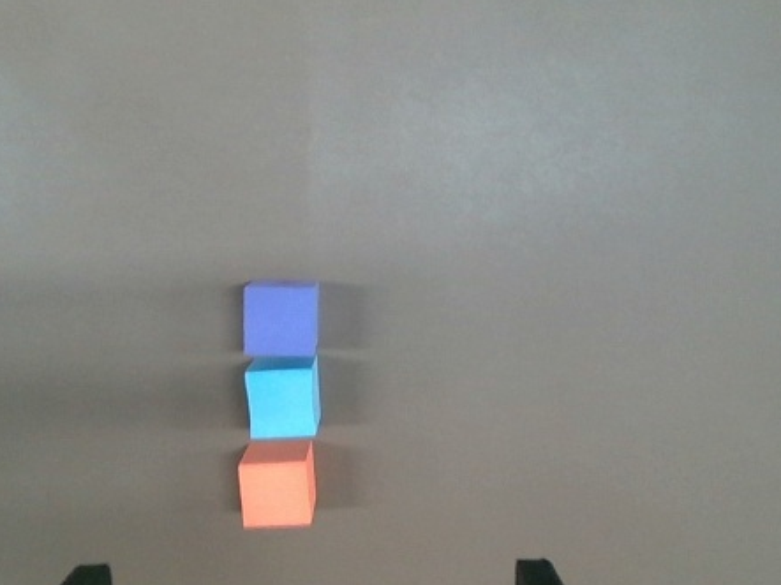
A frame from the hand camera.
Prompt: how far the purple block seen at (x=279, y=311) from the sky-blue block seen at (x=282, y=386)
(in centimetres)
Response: They're about 7 centimetres apart.

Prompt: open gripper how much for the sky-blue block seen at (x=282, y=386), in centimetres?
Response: Best guess: 6 centimetres.

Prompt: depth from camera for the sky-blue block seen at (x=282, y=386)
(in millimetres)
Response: The camera is 602 millimetres from the sky-blue block seen at (x=282, y=386).

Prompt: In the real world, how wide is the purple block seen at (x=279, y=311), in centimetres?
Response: It measures about 6 centimetres.

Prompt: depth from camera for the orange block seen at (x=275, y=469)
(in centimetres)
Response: Somewhere near 62 centimetres.

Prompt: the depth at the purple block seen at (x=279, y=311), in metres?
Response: 0.59 metres from the camera.

